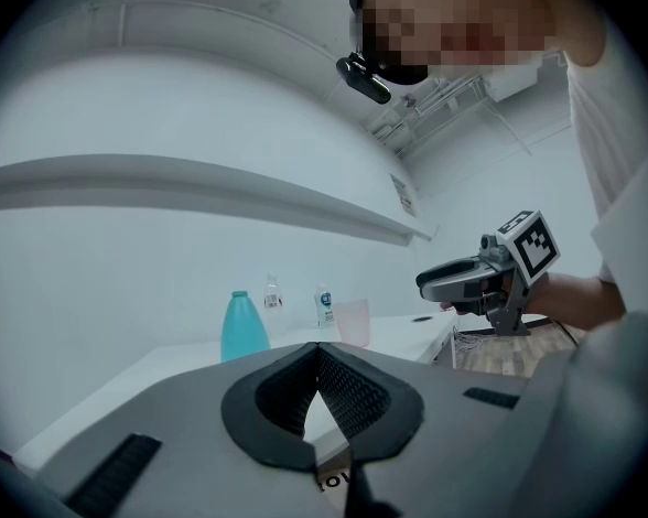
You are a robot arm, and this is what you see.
Input: Quick sanity check: the surface at <319, 147> more than 810 mm out from the camera?
Output: Yes
Input: Along the viewing direction, how far away is the surface at <285, 377>? Reply in plain English.
Output: I'd estimate 70 mm.
Input: How far away does the surface at <349, 133> sit from the point where this was shot? Reply in plain English.
Output: The surface at <349, 133> sits about 1430 mm away.
